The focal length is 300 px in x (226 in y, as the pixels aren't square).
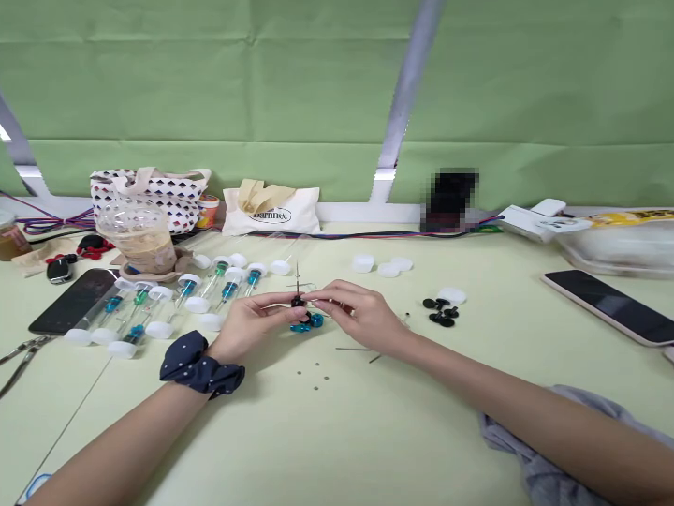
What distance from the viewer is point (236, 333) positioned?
12.41 inches

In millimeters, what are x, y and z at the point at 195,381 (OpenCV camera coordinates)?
(-135, 165, 266)

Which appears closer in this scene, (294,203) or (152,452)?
(152,452)

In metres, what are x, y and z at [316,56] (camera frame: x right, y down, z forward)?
(-0.033, -0.397, 0.452)

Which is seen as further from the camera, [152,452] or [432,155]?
[432,155]

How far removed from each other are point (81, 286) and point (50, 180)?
0.358m

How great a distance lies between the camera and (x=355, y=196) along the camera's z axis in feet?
2.076

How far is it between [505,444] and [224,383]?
275 mm

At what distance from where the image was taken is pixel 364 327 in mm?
328

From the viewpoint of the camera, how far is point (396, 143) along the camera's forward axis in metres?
0.622

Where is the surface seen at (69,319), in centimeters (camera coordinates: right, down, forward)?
(-39.5, 13.2, 37.0)

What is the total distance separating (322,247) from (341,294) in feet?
0.840

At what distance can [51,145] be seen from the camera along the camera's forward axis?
19.11 inches

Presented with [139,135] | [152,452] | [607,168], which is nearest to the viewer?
[152,452]

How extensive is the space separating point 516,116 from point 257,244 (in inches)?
19.62

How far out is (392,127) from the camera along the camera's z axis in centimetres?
60.3

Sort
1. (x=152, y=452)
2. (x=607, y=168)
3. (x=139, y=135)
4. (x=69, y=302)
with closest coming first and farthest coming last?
(x=152, y=452)
(x=69, y=302)
(x=139, y=135)
(x=607, y=168)

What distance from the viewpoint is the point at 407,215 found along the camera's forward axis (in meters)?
0.685

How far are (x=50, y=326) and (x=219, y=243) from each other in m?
0.316

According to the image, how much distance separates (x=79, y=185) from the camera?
1.774 feet

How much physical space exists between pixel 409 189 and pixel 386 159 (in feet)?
0.320

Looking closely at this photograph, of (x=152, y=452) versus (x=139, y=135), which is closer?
(x=152, y=452)

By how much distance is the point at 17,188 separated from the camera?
523mm
